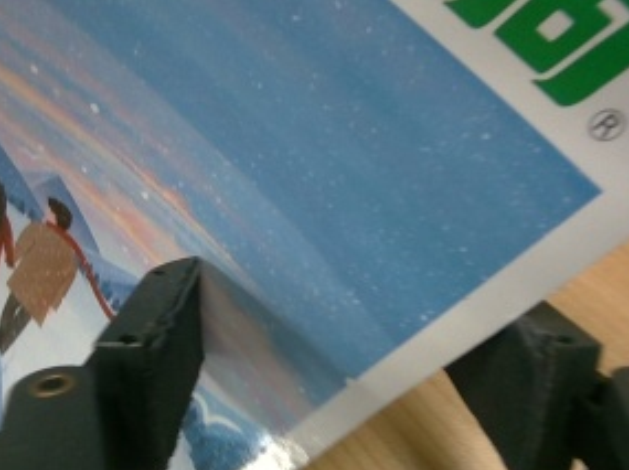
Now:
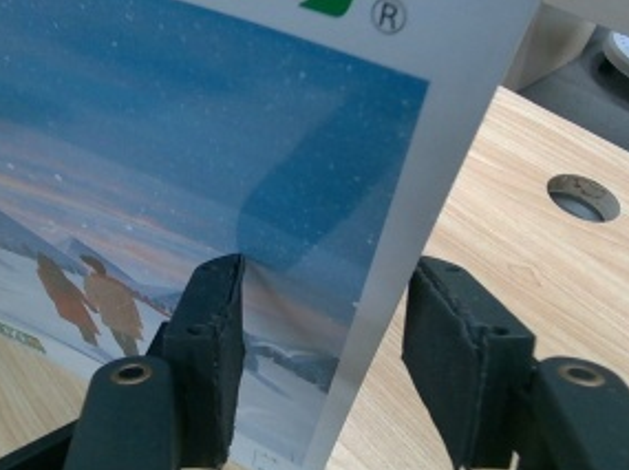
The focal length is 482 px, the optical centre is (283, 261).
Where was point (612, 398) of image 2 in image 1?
on the gripper
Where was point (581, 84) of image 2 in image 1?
out of view
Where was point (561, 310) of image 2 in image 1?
out of view
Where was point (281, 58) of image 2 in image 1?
moved
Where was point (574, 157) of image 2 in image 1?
out of view
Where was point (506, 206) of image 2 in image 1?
out of view
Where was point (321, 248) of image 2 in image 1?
moved
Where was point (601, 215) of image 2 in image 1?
out of view
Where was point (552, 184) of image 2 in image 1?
out of view
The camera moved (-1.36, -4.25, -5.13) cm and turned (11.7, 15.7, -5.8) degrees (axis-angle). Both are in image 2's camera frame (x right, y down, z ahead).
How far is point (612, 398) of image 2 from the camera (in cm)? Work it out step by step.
Match in image 1: it moves with the camera, so can't triangulate
Depth by eye ≈ 6.2 cm
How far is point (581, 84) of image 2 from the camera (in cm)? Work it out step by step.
Match in image 1: out of view, so can't triangulate
Depth by eye ≈ 167.0 cm
